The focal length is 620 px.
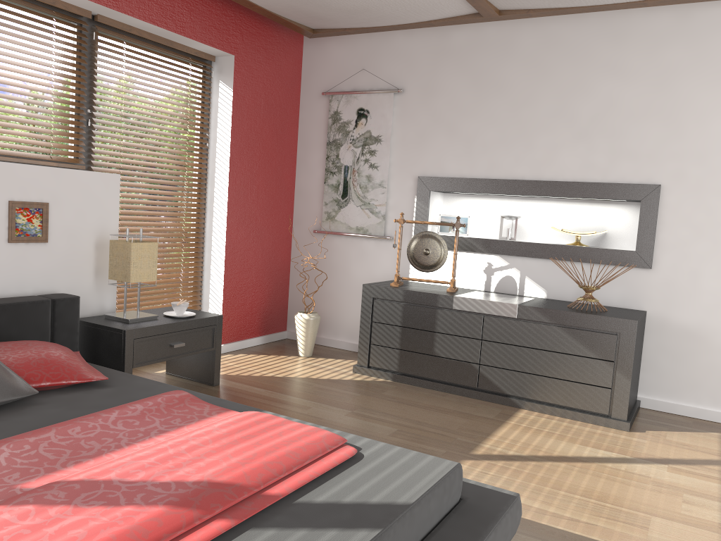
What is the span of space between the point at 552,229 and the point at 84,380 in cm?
315

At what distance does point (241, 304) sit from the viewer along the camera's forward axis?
15.3 ft

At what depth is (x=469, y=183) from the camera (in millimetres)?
4342

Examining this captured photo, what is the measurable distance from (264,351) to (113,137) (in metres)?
1.84

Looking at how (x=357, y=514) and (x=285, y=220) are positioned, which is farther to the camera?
(x=285, y=220)

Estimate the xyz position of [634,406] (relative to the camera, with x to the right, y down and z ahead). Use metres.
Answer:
(1.62, 0.81, 3.69)

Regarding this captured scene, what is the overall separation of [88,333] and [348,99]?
2.62 metres

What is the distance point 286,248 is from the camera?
5078 millimetres

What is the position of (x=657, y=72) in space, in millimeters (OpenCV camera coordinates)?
(1785, -1185, 3747)

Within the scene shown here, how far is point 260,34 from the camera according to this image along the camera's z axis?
14.9 ft

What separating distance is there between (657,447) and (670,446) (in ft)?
0.29

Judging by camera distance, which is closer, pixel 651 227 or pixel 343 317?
pixel 651 227

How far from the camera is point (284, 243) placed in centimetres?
505

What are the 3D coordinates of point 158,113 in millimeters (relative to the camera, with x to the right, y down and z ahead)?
(-1326, -1034, 4103)

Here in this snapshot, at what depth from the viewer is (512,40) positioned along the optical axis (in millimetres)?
4168

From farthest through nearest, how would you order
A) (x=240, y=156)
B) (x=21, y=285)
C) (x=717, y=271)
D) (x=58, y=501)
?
(x=240, y=156) → (x=717, y=271) → (x=21, y=285) → (x=58, y=501)

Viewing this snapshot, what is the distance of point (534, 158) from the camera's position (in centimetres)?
413

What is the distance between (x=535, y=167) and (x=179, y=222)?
2458 millimetres

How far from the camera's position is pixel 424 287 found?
4.21m

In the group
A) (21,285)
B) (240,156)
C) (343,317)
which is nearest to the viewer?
(21,285)

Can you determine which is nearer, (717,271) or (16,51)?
(16,51)

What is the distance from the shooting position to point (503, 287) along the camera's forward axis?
4274 millimetres

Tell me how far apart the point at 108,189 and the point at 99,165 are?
1.10 feet
